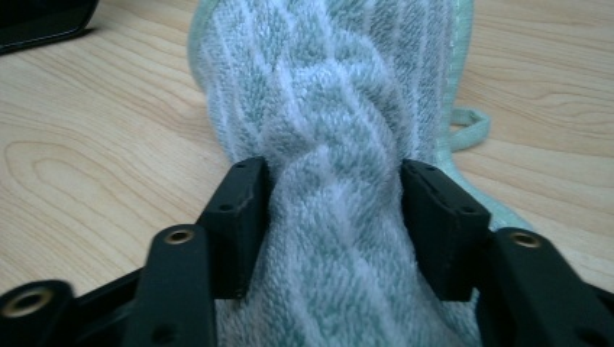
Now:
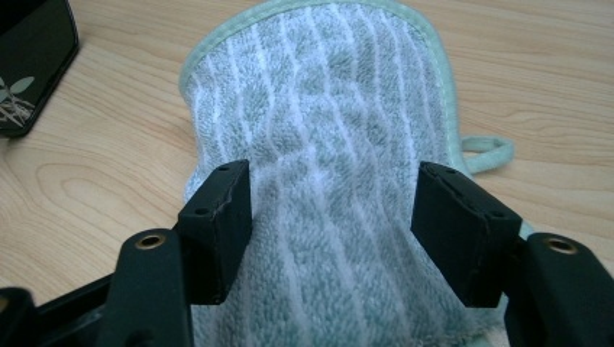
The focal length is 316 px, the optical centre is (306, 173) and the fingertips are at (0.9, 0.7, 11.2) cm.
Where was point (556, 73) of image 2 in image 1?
[598, 48]
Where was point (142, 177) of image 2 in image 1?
[123, 159]
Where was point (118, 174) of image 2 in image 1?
[96, 155]
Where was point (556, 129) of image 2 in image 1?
[595, 115]
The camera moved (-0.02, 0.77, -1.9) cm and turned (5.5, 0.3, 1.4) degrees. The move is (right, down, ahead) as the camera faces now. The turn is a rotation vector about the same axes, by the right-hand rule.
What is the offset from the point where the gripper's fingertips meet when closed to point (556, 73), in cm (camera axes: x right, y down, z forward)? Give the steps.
Same point in image 1: (598, 48)
Lens distortion: small
Without the rotation = (598, 48) rotated by (-5.5, -0.3, -1.4) degrees = (583, 76)
Parallax in x = 583 - 556 = 27 px
Pixels from centre = 583 - 306 = 277 px
Depth = (focal length × move right - pixels from centre × move ahead) / parallax = (316 × (-0.02) - 277 × (-1.9)) / 27 = (-6.32 - (-526.3)) / 27 = 519.98 / 27 = 19.3 cm
Right of the camera ≈ 15.5 cm
Down from the camera ≈ -6.2 cm
From the fingertips = (right, down, depth) - fingertips = (15.5, -6.2, 19.3) - (0.9, 0.7, 11.2) = (14.6, -6.9, 8.1) cm
Would closing now pinch that exact spot? no
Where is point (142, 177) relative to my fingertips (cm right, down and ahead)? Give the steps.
Same point in image 1: (123, 159)
Lens distortion: small
Without the rotation = (123, 159) rotated by (-5.5, -0.3, -1.4) degrees = (121, 194)
Parallax in x = 121 - 142 = -21 px
Pixels from centre = 121 - 306 = -185 px
Depth = (focal length × move right - pixels from centre × move ahead) / parallax = (316 × (-0.02) - (-185) × (-1.9)) / (-21) = (-6.32 - 351.5) / (-21) = -357.82 / (-21) = 17.0 cm
Right of the camera = (x - centre x) × depth / focal length = (142 - 306) × 17.0 / 316 = -8.8 cm
Down from the camera = (y - centre y) × depth / focal length = (177 - 173) × 17.0 / 316 = 0.2 cm
From the fingertips = (right, down, depth) - fingertips = (-8.8, 0.2, 17.0) - (0.9, 0.7, 11.2) = (-9.7, -0.5, 5.8) cm
Would closing now pinch that exact spot? no
